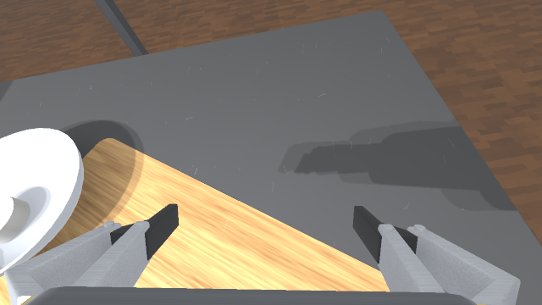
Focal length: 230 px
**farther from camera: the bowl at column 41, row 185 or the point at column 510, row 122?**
point at column 510, row 122

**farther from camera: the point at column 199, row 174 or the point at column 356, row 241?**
point at column 199, row 174

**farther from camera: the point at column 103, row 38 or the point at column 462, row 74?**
point at column 103, row 38

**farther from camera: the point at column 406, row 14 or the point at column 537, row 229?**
point at column 406, row 14

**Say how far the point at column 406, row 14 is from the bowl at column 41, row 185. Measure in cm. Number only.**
230.6

